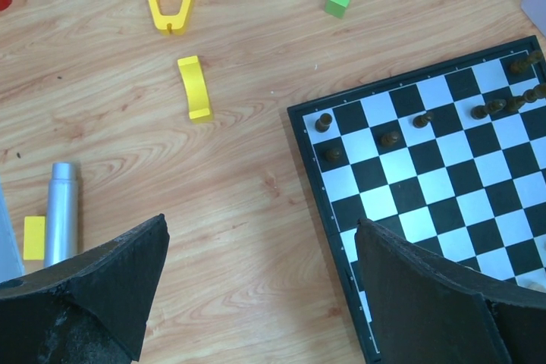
The lateral move that lines the hand up with the board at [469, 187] is 9.5 inches to the right.
The distance from the fingertips to the silver cylinder is 12.7 inches.
The board lies ahead of the gripper tips, along the gripper axis, by 6.2 inches.
